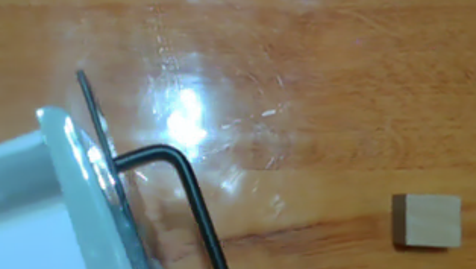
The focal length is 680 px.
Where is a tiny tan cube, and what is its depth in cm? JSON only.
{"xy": [425, 213], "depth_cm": 38.9}
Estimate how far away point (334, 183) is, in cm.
41.9
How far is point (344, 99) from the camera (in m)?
0.422
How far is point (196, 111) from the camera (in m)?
0.423
